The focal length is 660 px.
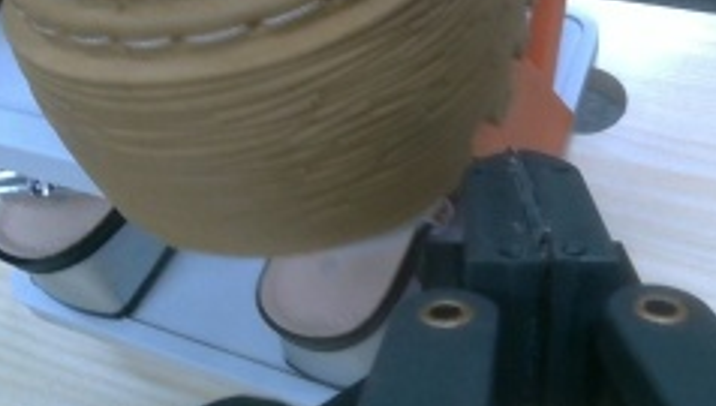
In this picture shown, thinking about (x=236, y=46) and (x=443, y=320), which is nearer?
(x=443, y=320)

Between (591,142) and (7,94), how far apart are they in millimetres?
256

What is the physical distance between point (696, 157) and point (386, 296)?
18.2cm

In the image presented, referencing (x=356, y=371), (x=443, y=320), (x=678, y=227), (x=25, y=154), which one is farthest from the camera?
(x=678, y=227)

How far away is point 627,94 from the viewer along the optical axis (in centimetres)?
33.5

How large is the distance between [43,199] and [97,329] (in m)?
0.065

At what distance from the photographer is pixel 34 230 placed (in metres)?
0.289

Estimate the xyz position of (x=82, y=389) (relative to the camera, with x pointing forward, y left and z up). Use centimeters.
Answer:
(31.7, 12.0, -8.2)

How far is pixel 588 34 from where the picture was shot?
0.347m

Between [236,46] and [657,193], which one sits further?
[657,193]

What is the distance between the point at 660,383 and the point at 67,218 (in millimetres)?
273

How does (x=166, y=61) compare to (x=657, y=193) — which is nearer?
(x=166, y=61)

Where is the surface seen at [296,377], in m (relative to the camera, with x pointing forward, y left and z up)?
(0.283, 0.024, -0.072)

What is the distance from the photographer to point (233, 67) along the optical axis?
100 millimetres

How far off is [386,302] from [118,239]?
0.129m

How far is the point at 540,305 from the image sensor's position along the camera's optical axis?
0.080 meters

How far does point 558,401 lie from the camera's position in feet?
0.264

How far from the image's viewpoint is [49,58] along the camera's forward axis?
0.357 ft

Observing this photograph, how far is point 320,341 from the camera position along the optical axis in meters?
0.233

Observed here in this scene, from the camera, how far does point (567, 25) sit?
0.355 m

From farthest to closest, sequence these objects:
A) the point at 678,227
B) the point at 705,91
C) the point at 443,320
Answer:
1. the point at 705,91
2. the point at 678,227
3. the point at 443,320

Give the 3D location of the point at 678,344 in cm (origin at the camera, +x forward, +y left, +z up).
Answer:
(6.4, -3.3, -1.5)
